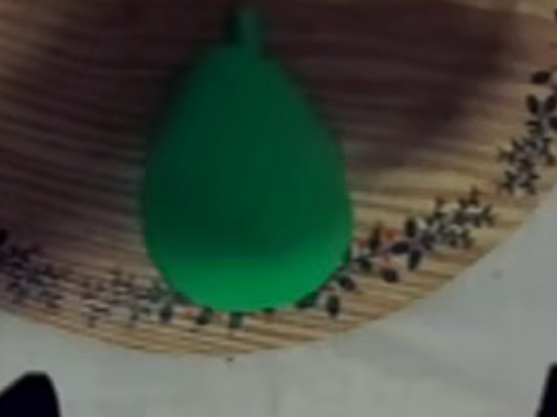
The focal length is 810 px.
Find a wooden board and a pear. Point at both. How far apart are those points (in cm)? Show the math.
Wooden board: pixel (30, 17), depth ≈ 23.6 cm
Pear: pixel (244, 198), depth ≈ 21.3 cm
Difference across the image ≈ 9.2 cm
Depth difference = 23.6 - 21.3 = 2.3 cm
Distance = √(difference across the image² + depth difference²) = √(9.2² + 2.3²) = 9.5 cm
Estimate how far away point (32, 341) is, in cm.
27.4
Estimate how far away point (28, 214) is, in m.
0.251
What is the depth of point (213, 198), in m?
0.214
